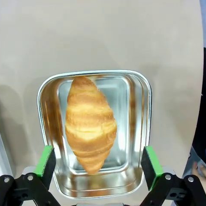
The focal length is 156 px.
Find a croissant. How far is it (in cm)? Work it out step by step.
Pixel: (89, 123)
Edges: (65, 124), (116, 127)
Span in pixels = √((116 − 65)² + (127 − 124)²) = 51 px
Physical span ≈ 6.5 cm
Distance = focal length × physical span ÷ span in pixels = 156 × 6.5 ÷ 51 = 19.9 cm
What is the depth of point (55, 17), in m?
0.185
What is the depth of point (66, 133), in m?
0.192
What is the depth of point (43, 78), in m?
0.208
